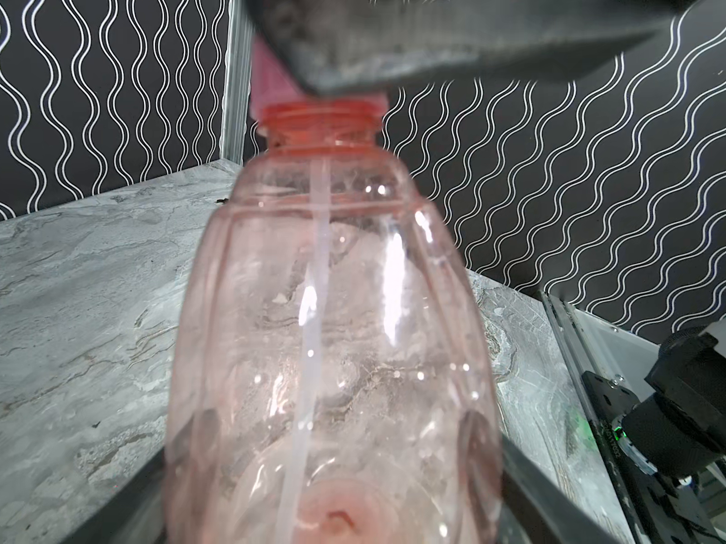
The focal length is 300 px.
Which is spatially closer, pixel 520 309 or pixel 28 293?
pixel 28 293

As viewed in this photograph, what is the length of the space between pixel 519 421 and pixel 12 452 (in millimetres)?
433

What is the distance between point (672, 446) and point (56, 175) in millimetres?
752

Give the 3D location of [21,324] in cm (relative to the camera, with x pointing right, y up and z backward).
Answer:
(-28.6, -4.2, -23.8)

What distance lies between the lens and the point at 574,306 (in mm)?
631

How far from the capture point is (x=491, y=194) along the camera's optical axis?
1.896 feet

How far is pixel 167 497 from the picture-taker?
0.069m

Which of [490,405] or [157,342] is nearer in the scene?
[157,342]

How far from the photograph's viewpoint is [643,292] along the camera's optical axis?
580mm

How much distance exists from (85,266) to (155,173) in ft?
0.892

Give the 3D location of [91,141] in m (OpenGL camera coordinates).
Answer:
(-0.377, 0.170, -0.391)

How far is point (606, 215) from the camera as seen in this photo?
1.770ft

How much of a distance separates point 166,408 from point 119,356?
6.3 cm

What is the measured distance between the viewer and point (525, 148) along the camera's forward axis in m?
0.527

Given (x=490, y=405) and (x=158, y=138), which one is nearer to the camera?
(x=490, y=405)

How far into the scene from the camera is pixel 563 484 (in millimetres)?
316

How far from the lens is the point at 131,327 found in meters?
0.272

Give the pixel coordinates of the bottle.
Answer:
[395,264]
